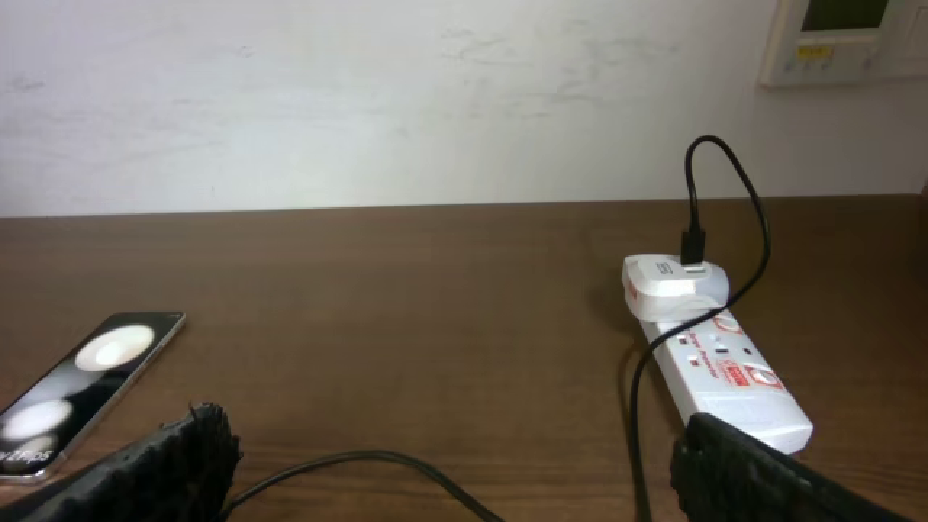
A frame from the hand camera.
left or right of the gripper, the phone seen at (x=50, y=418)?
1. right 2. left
2

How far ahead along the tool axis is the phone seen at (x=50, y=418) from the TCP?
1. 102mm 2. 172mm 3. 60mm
2

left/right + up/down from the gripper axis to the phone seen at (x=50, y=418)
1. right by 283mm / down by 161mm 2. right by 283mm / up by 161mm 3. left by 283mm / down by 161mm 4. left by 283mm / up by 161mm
3

